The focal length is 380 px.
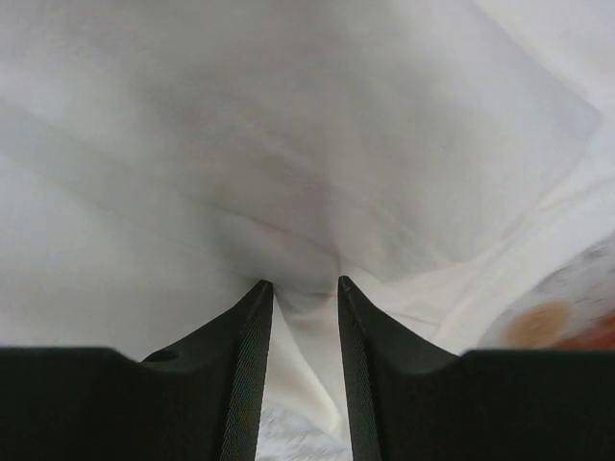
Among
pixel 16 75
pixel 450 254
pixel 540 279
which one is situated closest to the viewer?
pixel 16 75

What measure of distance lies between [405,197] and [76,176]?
0.113m

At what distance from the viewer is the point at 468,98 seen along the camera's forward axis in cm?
12.7

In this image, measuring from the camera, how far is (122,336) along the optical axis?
0.468ft

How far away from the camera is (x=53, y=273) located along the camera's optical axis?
0.407 ft

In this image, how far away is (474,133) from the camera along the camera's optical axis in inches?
5.38

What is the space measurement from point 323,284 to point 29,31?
12.4 cm

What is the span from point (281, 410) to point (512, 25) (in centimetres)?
19.4

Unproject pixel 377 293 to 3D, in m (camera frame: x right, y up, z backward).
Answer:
(0.032, -0.027, -0.175)

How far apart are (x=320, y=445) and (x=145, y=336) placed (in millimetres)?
133

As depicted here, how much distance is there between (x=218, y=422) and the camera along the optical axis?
0.062 m

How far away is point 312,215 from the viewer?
0.466 feet

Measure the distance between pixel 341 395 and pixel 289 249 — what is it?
0.353ft

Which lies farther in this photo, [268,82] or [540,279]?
[540,279]

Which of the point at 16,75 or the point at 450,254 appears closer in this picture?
the point at 16,75

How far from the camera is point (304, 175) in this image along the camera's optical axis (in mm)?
132

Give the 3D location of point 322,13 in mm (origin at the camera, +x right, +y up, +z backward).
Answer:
(4, 60, -101)

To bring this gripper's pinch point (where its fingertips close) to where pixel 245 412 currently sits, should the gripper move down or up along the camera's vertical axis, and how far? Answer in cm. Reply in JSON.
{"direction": "down", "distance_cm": 2.1}

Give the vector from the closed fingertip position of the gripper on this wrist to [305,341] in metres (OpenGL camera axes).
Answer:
(0.000, -0.031, -0.030)

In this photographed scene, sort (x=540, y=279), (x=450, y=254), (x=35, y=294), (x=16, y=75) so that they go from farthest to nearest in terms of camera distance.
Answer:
1. (x=540, y=279)
2. (x=450, y=254)
3. (x=35, y=294)
4. (x=16, y=75)

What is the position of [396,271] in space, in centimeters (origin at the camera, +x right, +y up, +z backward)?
(4.0, -1.6, -16.9)

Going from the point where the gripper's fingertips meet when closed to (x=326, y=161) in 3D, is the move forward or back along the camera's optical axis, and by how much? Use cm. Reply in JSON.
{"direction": "back", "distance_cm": 1.8}

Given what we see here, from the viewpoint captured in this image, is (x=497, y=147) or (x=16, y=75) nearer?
(x=16, y=75)

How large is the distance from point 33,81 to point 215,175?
0.053 meters

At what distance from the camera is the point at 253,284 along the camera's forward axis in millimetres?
154

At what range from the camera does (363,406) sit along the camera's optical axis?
0.077 m

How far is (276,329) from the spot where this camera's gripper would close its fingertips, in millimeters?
34
